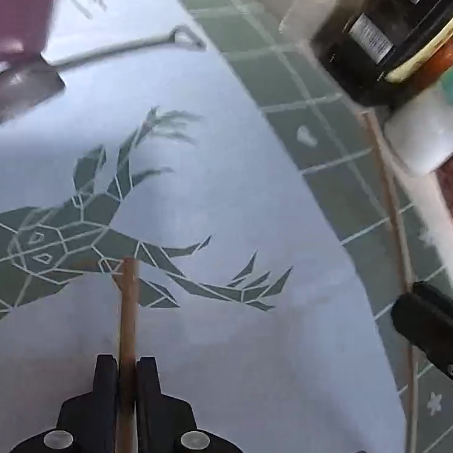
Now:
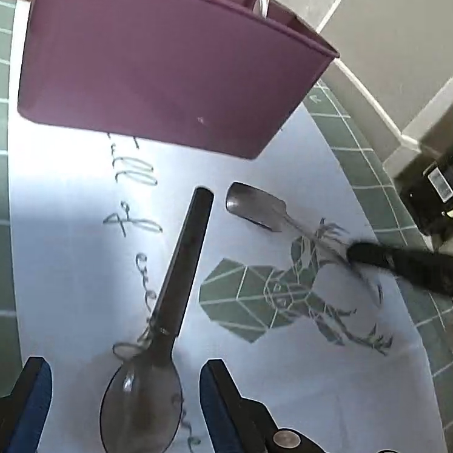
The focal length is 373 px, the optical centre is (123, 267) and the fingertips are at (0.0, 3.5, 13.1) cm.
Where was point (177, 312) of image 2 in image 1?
out of view
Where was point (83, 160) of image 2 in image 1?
out of view
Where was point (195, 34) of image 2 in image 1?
out of view
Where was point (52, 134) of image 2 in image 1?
out of view
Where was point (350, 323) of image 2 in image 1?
[194, 265]
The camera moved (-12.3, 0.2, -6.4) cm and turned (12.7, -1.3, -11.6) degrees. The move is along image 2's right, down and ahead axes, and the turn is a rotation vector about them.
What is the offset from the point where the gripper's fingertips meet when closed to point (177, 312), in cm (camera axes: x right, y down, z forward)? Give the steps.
Match in image 1: out of view, so can't triangulate
Depth ≈ 17.9 cm
Right of the camera = (x - centre x) × depth / focal length = (177 - 123) × 17.9 / 373 = 2.6 cm
Down from the camera = (y - centre y) × depth / focal length = (312 - 267) × 17.9 / 373 = 2.2 cm
From the fingertips = (right, down, depth) - fingertips = (2.6, 2.2, 17.9) - (0.0, 3.5, 13.1) = (2.6, -1.3, 4.8) cm
Is that point where the fingertips would close? no
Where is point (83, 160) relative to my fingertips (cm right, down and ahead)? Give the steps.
Match in image 1: out of view, so can't triangulate
Depth ≈ 21.0 cm
Right of the camera ≈ -2.3 cm
Down from the camera ≈ -6.2 cm
From the fingertips = (right, down, depth) - fingertips = (-2.3, -6.2, 21.0) - (0.0, 3.5, 13.1) = (-2.3, -9.7, 7.9) cm
Is that point where the fingertips would close? no
